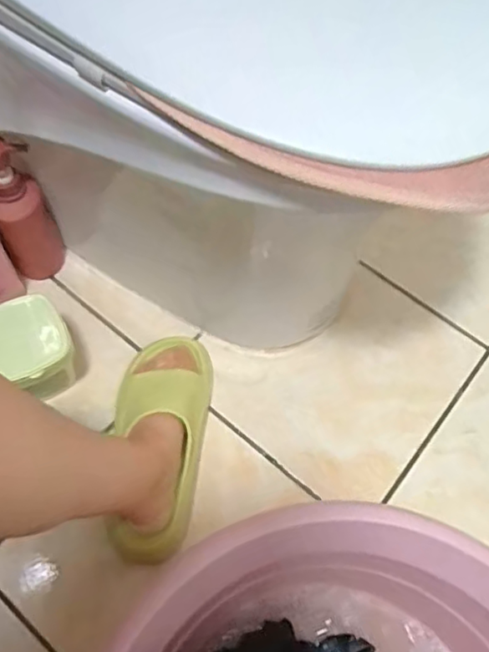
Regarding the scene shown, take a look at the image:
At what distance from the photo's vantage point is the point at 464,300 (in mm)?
841

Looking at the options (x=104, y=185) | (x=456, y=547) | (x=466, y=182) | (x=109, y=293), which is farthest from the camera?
(x=109, y=293)

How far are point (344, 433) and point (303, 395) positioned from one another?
68 millimetres

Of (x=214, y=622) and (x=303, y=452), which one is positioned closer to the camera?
(x=214, y=622)

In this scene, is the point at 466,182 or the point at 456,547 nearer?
the point at 466,182

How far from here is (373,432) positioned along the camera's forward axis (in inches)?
29.63

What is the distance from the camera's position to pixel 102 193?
749 mm

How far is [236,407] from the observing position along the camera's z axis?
2.491 ft

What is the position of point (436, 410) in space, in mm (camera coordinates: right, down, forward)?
(243, 106, 768)

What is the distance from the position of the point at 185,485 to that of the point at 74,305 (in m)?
0.300

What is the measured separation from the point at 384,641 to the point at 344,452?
20.6 centimetres

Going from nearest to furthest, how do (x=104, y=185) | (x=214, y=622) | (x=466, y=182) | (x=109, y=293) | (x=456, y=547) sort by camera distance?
(x=466, y=182), (x=456, y=547), (x=214, y=622), (x=104, y=185), (x=109, y=293)

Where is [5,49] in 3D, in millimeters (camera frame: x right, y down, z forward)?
(-193, -223, 471)

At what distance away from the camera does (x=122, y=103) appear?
427 millimetres

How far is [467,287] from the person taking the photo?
0.848 metres

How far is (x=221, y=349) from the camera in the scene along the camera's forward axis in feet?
2.590

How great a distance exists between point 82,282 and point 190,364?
21.9cm

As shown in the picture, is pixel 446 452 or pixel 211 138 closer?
pixel 211 138

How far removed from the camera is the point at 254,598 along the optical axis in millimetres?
632

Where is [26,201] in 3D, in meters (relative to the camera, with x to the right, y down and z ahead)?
(-0.260, -0.148, 0.699)

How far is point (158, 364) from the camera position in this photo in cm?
73.2

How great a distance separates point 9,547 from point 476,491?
1.789ft

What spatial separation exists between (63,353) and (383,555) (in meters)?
0.385
